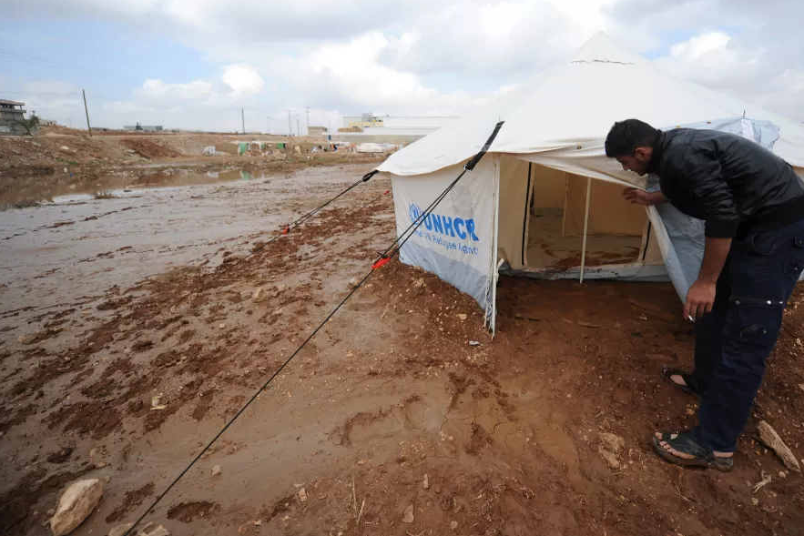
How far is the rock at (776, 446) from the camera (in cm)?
238.3
